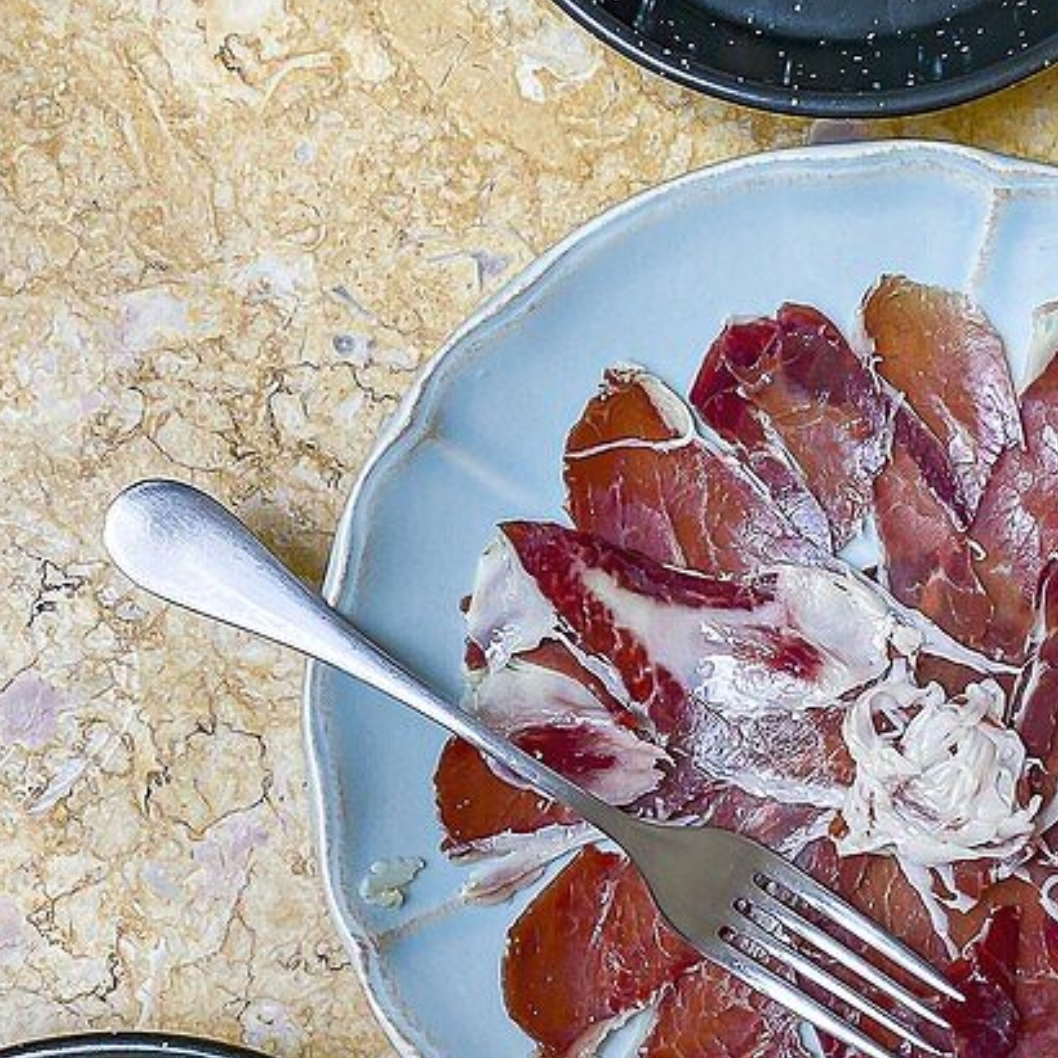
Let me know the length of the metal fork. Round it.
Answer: 20 cm.
